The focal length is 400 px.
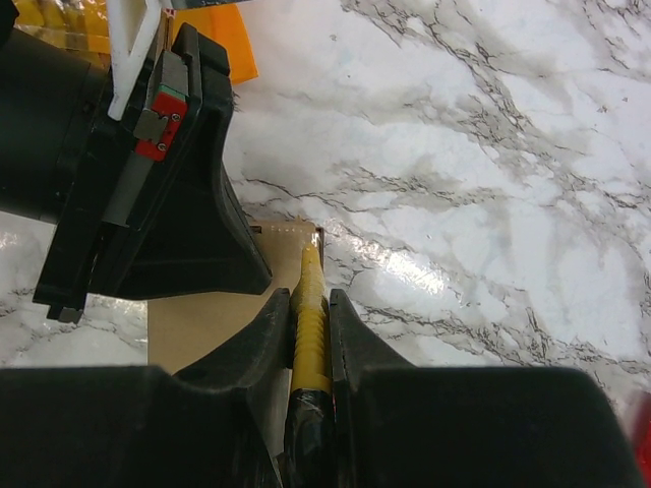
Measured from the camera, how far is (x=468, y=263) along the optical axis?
0.967 feet

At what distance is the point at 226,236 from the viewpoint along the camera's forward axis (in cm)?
17.3

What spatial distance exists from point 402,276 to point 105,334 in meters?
0.207

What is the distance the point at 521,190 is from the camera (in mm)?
296

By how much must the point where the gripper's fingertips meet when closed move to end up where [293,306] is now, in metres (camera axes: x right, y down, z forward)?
(-0.005, 0.000, -0.017)

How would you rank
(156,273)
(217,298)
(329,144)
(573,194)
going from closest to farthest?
(156,273) < (217,298) < (329,144) < (573,194)

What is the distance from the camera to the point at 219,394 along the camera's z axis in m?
0.045

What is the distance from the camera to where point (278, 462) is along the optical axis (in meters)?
0.092

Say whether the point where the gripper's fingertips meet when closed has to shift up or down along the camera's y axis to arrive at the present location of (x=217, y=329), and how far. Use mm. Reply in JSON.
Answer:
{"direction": "down", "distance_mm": 27}

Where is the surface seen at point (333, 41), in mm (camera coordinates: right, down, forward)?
(3, -140, 272)

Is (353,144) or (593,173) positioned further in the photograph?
(593,173)

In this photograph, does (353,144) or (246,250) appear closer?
(246,250)

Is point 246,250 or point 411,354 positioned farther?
point 411,354

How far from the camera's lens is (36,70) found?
0.113m

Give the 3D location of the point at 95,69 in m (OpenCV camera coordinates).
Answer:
(-0.074, -0.056, 0.126)

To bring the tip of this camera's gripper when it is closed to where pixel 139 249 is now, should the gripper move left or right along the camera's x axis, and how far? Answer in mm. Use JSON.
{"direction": "left", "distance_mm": 67}

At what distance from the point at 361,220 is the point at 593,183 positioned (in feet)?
0.604

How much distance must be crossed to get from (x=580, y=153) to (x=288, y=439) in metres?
0.316

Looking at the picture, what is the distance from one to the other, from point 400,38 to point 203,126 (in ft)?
0.687

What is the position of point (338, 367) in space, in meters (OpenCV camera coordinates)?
(0.002, 0.024, 0.079)

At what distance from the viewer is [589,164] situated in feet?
0.992

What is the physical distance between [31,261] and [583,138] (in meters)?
0.400

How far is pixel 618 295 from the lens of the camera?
313 mm

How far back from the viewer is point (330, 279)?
282 millimetres

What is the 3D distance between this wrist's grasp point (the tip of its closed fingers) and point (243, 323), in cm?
8.9

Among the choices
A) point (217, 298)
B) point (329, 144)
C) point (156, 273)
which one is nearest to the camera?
point (156, 273)

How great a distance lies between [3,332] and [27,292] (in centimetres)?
3.1
